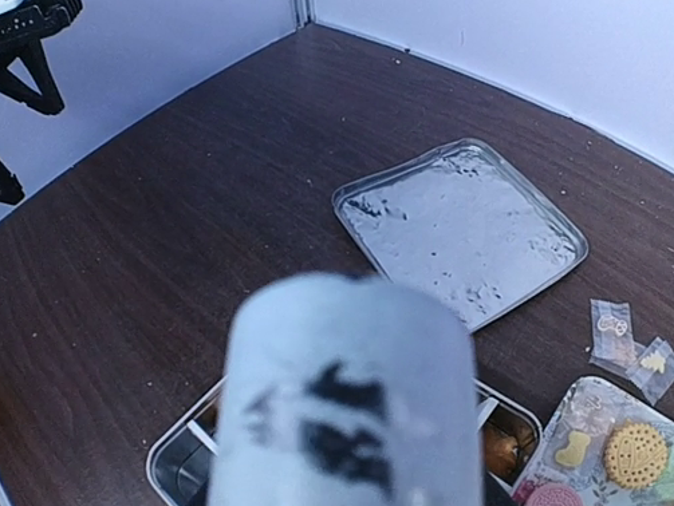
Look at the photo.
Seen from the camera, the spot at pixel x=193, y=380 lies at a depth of 13.2 inches.
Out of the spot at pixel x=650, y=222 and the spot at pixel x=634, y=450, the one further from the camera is the spot at pixel x=650, y=222.
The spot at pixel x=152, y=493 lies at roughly 11.0 inches from the camera.
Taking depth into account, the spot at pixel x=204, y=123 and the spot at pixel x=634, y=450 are 22.1 inches apart.
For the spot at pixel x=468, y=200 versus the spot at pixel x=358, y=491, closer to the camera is the spot at pixel x=358, y=491.
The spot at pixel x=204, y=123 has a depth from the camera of 21.3 inches.
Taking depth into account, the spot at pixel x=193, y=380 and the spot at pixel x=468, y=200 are 11.7 inches apart.
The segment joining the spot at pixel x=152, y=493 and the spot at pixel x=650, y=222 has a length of 20.3 inches.
